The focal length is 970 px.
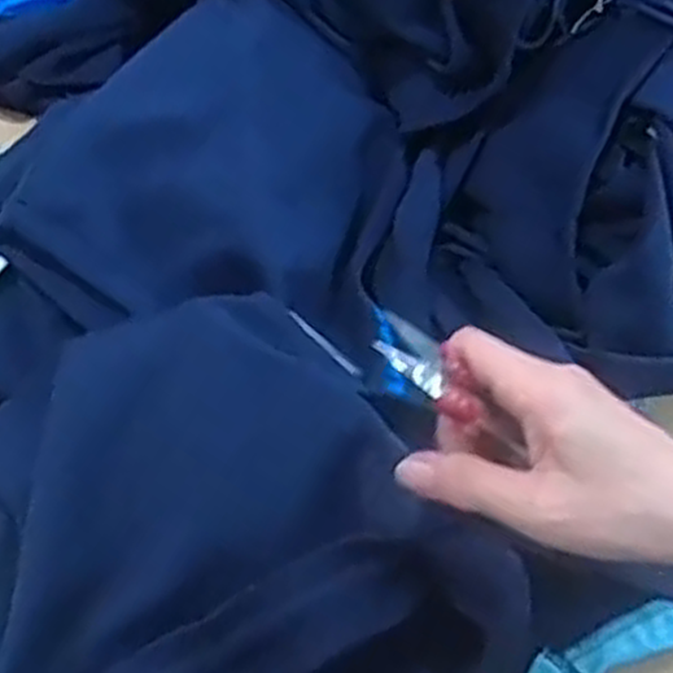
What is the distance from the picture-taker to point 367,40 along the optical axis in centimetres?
55.4

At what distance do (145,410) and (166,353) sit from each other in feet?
0.097

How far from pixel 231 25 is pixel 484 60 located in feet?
0.484

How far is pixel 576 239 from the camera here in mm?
509

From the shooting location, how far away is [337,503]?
458 mm

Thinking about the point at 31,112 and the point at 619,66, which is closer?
the point at 619,66

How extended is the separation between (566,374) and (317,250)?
0.186m

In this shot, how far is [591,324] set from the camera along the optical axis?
1.681 ft

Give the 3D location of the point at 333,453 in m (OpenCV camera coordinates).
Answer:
(-0.002, 0.054, 0.465)

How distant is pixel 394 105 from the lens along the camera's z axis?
56.9cm

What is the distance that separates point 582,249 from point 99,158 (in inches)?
10.43

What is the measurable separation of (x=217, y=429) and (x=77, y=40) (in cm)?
31.0

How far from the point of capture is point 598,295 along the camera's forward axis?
511 mm

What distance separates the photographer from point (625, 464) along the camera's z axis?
0.359 meters

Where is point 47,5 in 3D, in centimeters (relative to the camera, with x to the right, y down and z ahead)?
(-19.4, -22.2, 62.5)

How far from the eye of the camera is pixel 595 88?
518 millimetres

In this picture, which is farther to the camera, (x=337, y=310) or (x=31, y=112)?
(x=31, y=112)

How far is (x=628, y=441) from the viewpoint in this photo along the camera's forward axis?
0.365 meters

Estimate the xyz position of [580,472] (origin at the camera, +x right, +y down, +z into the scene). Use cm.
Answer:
(8.8, 4.8, 36.2)

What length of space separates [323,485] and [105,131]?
222 mm
